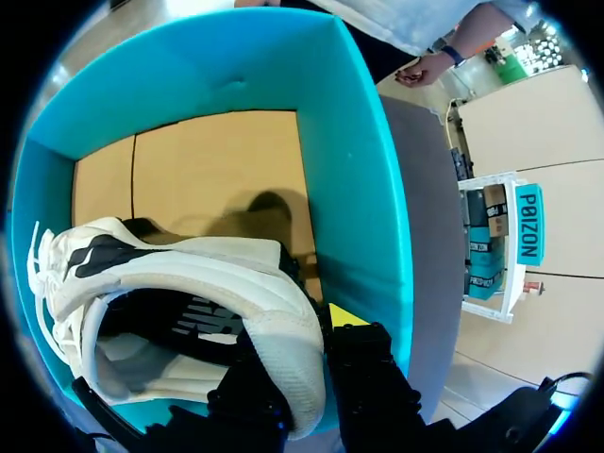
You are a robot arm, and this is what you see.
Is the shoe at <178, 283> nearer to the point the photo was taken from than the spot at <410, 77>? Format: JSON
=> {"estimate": true}
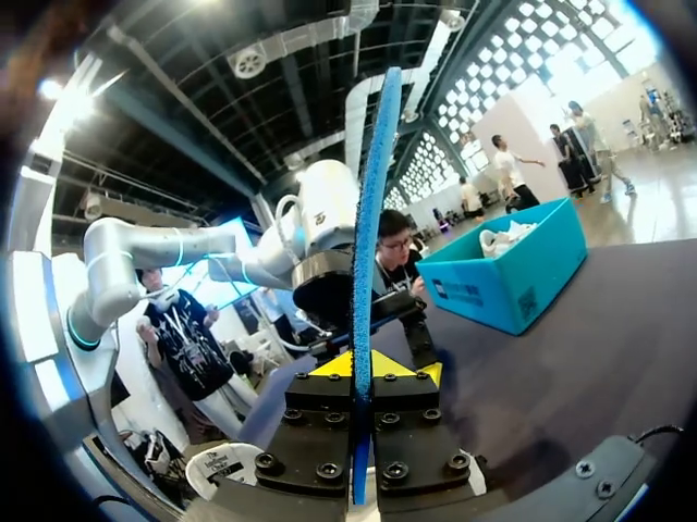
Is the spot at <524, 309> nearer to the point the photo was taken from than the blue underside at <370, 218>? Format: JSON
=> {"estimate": false}
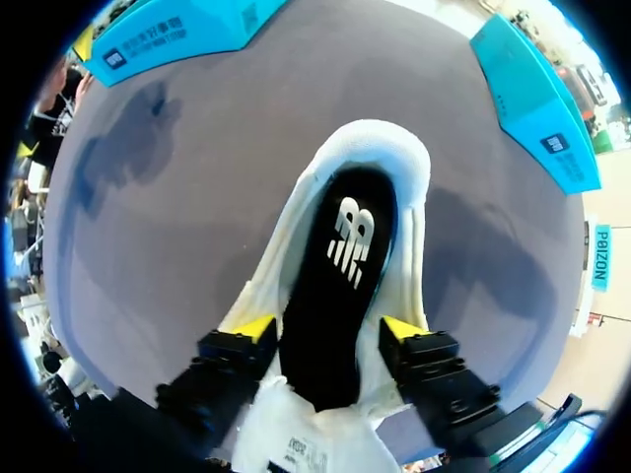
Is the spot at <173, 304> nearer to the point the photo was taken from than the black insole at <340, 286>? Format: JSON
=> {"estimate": false}
